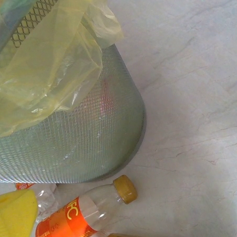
### how far to strafe and how far to raise or lower to aim at the orange bottle at pixel (74, 218)
[A] right by 8.5cm; up by 17.1cm
[B] left by 8.5cm; down by 17.1cm
[C] right by 8.5cm; down by 17.1cm
[D] left by 8.5cm; up by 17.1cm
B

### Can you tell me the distance from the gripper's fingers to the bin at pixel (60, 125)?
[A] 5.2cm
[B] 10.2cm
B

### How far ahead of your fingertips is the orange bottle at pixel (74, 218), counting only the way the gripper faces?
[A] 5.8cm
[B] 12.5cm
B

